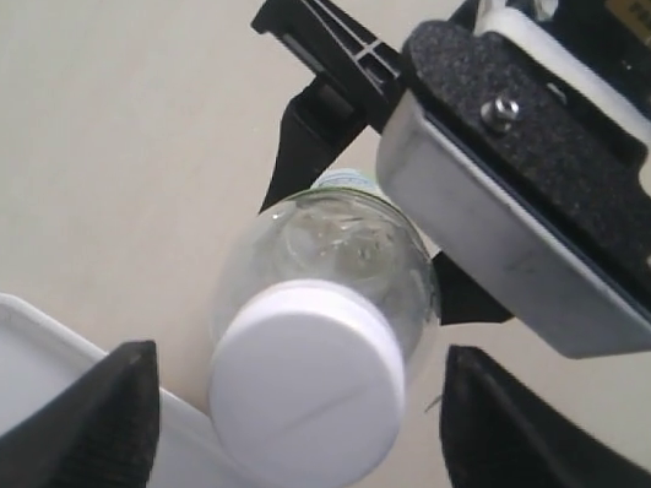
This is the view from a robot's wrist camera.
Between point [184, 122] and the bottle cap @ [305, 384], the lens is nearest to the bottle cap @ [305, 384].
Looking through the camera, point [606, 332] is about 13.2 cm away.
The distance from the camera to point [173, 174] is 35.9 cm.
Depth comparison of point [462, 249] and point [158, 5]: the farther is point [158, 5].
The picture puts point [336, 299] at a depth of 12.7 cm.
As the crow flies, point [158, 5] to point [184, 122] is 7.3 cm.
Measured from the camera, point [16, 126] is 35.4 cm away.
